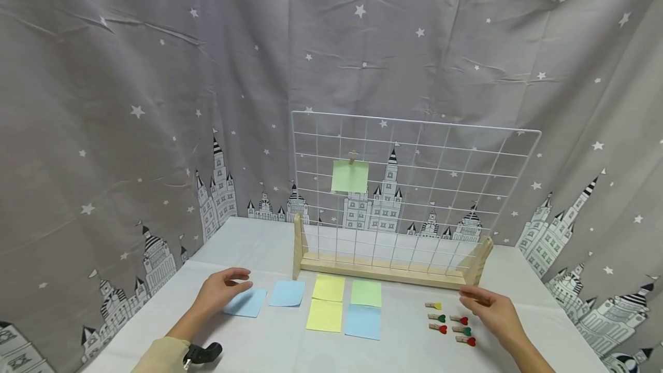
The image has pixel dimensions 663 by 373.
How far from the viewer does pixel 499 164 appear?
28.72 inches

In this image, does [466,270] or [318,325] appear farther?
[466,270]

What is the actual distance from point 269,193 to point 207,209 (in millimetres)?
196

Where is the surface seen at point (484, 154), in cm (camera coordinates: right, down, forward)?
(41.4, -10.4, 73.0)

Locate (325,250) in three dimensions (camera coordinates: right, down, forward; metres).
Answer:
(-0.048, 0.198, 0.697)

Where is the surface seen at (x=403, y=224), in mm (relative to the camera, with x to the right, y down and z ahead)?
(207, 143, 847)

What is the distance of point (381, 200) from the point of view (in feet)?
2.69

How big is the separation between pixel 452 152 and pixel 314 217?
0.50 m

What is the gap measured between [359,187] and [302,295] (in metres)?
0.34

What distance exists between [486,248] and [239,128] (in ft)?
2.53

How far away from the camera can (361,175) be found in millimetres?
522

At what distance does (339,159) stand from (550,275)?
713 mm

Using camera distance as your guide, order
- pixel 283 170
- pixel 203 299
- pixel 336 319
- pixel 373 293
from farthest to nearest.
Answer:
pixel 283 170, pixel 373 293, pixel 336 319, pixel 203 299

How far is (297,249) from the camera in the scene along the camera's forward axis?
0.65 meters

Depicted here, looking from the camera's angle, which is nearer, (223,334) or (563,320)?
(223,334)

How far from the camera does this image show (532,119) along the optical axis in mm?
631

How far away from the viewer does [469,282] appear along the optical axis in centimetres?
62.8

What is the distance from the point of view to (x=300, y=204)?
0.85m

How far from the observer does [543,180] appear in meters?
0.71

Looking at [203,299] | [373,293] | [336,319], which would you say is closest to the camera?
[203,299]

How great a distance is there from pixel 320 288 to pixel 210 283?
25.5cm

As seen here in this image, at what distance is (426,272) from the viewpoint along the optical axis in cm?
67.0
